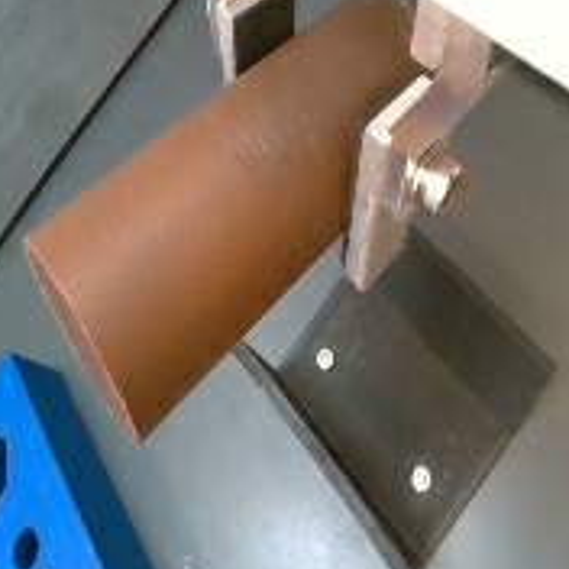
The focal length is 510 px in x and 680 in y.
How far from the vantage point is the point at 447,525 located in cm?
26.8

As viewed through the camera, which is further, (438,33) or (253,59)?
(253,59)

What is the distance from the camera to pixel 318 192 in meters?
0.129

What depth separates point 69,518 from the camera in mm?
290

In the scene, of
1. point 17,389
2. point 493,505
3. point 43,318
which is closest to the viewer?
point 493,505

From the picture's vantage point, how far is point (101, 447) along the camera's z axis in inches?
13.91

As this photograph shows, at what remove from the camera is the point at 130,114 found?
426 millimetres

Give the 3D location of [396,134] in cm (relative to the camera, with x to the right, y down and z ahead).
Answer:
(2.5, -2.6, 11.6)

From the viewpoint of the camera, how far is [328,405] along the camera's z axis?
304 mm

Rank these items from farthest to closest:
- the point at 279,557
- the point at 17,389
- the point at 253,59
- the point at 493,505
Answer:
the point at 17,389 → the point at 279,557 → the point at 493,505 → the point at 253,59

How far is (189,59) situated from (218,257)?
0.343 metres

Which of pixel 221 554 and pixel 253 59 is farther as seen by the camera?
pixel 221 554

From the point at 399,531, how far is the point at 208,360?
0.642 feet

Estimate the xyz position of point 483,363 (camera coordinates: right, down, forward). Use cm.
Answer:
(10.6, 3.2, 27.0)

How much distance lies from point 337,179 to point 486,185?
0.216 meters

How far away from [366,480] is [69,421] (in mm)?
205

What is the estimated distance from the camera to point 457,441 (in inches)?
10.90

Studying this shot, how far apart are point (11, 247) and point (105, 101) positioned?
124 millimetres

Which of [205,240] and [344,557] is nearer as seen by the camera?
[205,240]

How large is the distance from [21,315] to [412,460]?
31.8 centimetres

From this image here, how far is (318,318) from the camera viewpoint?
12.63 inches

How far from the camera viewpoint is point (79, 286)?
100mm

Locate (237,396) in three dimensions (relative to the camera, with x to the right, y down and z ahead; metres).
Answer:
(-0.031, 0.055, 0.331)
